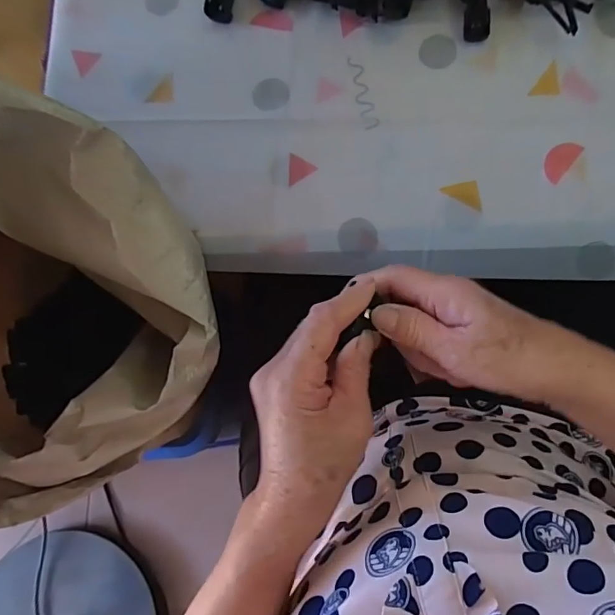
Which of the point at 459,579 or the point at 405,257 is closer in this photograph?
the point at 459,579

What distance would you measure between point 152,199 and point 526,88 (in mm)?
303

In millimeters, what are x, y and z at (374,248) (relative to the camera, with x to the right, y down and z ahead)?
(55, -46, 377)

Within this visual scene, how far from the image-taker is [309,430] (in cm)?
26.0

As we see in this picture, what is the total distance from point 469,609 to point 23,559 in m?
0.971

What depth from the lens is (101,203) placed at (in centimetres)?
35.3

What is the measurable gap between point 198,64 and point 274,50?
6.6 centimetres

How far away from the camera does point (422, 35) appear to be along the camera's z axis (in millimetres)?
401

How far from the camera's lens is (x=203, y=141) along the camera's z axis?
41.5 cm

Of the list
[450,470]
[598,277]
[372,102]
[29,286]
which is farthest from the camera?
[29,286]

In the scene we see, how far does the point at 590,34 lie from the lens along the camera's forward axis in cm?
37.2

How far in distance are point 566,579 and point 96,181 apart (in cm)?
36.8

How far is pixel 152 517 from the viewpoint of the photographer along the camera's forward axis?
3.271 ft

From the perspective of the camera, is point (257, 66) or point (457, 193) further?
point (257, 66)

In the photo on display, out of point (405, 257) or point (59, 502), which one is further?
point (59, 502)

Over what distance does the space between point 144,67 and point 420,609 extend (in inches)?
18.06

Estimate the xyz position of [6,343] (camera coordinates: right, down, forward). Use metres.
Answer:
(-0.394, 0.051, 0.699)

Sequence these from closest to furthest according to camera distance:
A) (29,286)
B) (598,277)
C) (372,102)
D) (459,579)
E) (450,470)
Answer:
(459,579) → (450,470) → (598,277) → (372,102) → (29,286)

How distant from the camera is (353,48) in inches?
16.18

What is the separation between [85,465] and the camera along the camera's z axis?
40.0 centimetres

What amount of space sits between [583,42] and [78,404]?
49.4 cm

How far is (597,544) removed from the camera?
0.235m

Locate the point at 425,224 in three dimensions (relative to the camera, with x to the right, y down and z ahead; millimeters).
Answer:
(94, -64, 368)
